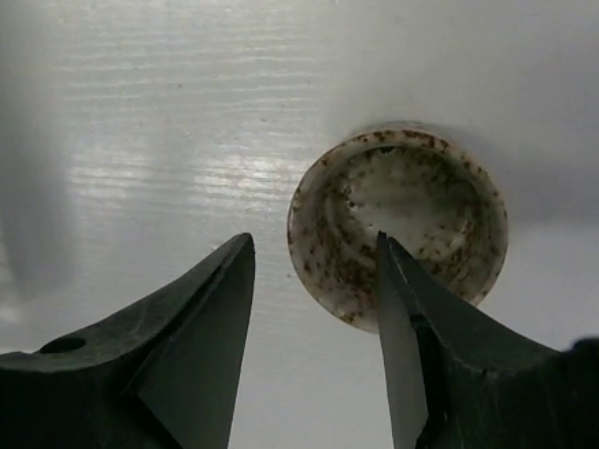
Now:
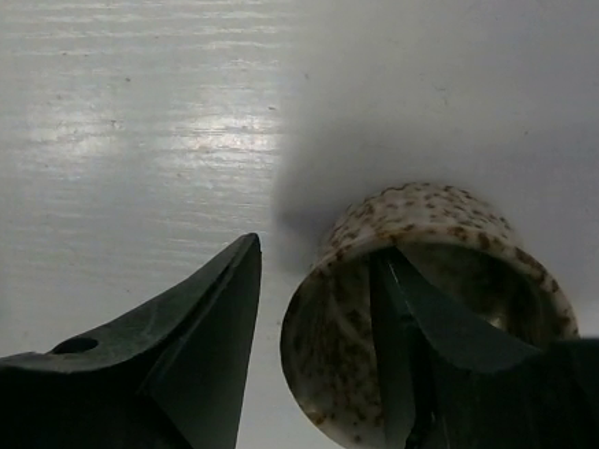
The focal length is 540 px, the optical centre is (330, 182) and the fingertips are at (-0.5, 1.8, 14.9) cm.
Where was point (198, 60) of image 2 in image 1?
[230, 72]
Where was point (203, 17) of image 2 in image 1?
[235, 39]
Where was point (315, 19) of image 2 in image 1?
[315, 40]
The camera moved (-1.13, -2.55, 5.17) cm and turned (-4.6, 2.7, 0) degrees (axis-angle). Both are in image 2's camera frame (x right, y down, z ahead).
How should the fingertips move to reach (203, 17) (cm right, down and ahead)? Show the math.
Match in image 1: (235, 39)
Lens distortion: small
With the camera's turn undone = (235, 39) rotated by (4.6, -2.7, 0) degrees = (206, -10)
Shift in y = -10 - 17 = -27 px
Pixels from centre = -10 - 182 = -192 px
Depth = (focal length · move down - pixels from centre · move ahead) / shift = (540 · (-2.55) - (-192) · 5.17) / (-27) = (-1377 - (-992.64)) / (-27) = -384.36 / (-27) = 14.2 cm
Right of the camera = (x - centre x) · depth / focal length = (203 - 330) · 14.2 / 540 = -3.3 cm
Down from the camera = (y - centre y) · depth / focal length = (17 - 182) · 14.2 / 540 = -4.3 cm
Offset = (right, down, depth) - fingertips = (-3.3, -4.3, 14.2) - (-0.5, 1.8, 14.9) = (-2.8, -6.1, -0.7) cm
Would closing now pinch that exact spot? no
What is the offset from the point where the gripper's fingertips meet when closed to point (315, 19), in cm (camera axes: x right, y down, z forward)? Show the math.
Match in image 1: (315, 40)
Lens distortion: small
With the camera's turn undone = (315, 40) rotated by (4.6, -2.7, 0) degrees = (289, -8)
Shift in y = -8 - 19 = -27 px
Pixels from centre = -8 - 182 = -190 px
Depth = (focal length · move down - pixels from centre · move ahead) / shift = (540 · (-2.55) - (-190) · 5.17) / (-27) = (-1377 - (-982.3)) / (-27) = -394.7 / (-27) = 14.6 cm
Right of the camera = (x - centre x) · depth / focal length = (315 - 330) · 14.6 / 540 = -0.4 cm
Down from the camera = (y - centre y) · depth / focal length = (19 - 182) · 14.6 / 540 = -4.4 cm
Offset = (right, down, depth) - fingertips = (-0.4, -4.4, 14.6) - (-0.5, 1.8, 14.9) = (0.1, -6.2, -0.3) cm
Would closing now pinch that exact spot? no
